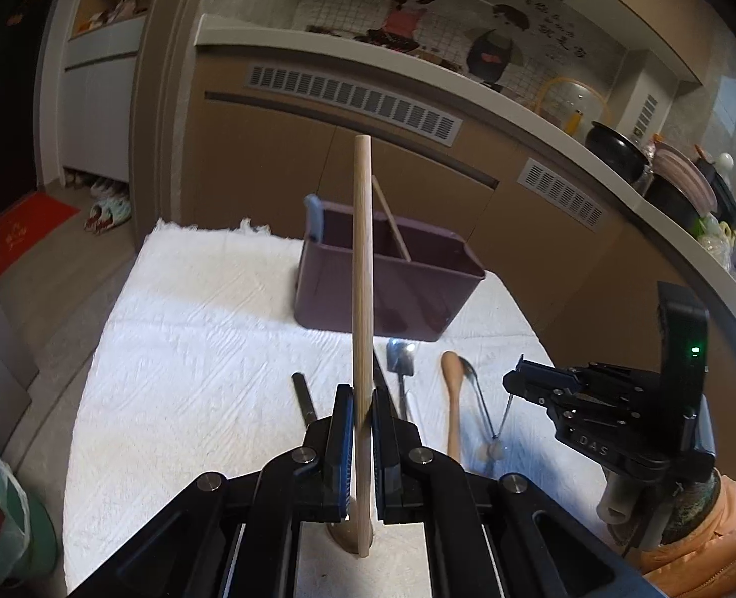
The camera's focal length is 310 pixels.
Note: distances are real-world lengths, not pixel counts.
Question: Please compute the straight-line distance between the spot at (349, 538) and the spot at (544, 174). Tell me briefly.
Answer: They're about 85.4 cm apart.

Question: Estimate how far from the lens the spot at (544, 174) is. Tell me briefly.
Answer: About 67.0 cm.

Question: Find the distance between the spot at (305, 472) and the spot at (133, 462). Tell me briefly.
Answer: My estimate is 20.2 cm.

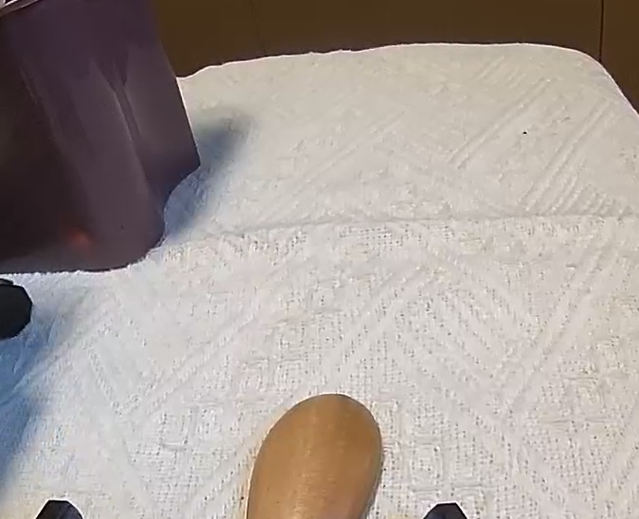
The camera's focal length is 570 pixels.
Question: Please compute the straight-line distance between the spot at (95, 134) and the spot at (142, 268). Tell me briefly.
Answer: They're about 5.4 cm apart.

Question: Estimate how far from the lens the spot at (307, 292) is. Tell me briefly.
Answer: About 17.8 cm.

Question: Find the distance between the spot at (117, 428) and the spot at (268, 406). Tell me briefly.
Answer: My estimate is 4.4 cm.

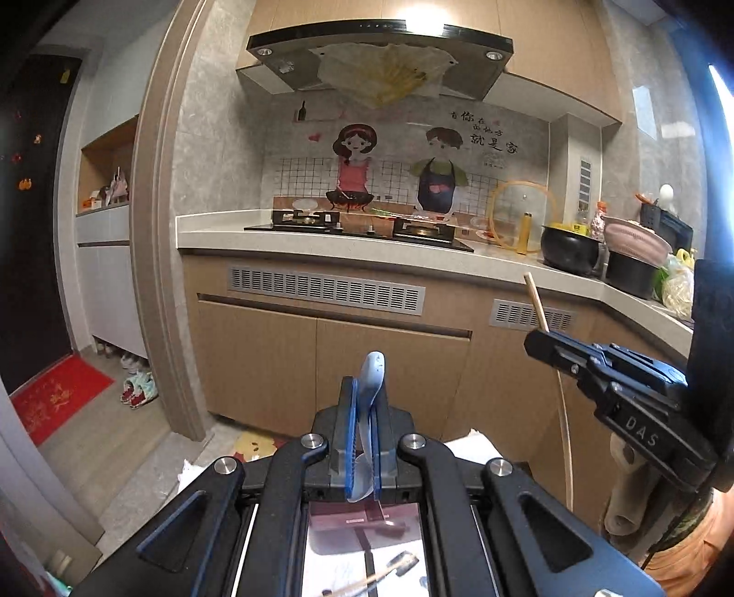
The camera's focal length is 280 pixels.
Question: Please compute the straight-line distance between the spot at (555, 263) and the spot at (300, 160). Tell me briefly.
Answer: They're about 117.0 cm apart.

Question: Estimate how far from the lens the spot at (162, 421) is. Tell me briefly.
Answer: About 100.4 cm.

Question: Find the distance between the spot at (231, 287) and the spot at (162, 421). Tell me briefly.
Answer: My estimate is 81.9 cm.

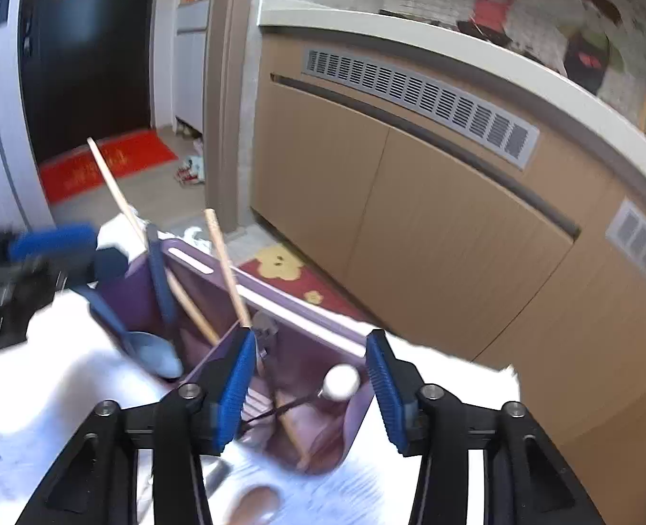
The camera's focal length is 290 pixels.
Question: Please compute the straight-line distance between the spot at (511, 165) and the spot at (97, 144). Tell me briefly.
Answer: They're about 241.1 cm apart.

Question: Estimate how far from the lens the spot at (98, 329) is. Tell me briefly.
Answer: About 23.6 cm.

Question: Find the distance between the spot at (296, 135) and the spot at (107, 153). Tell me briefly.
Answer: My estimate is 160.6 cm.

